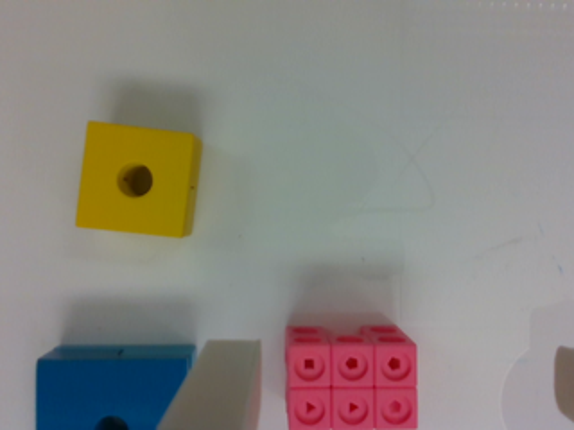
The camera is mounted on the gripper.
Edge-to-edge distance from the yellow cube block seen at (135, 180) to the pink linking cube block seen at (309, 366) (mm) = 66 millimetres
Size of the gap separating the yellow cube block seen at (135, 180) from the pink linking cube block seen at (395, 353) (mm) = 96 millimetres
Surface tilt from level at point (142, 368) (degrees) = 2°
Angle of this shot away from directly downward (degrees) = 1°
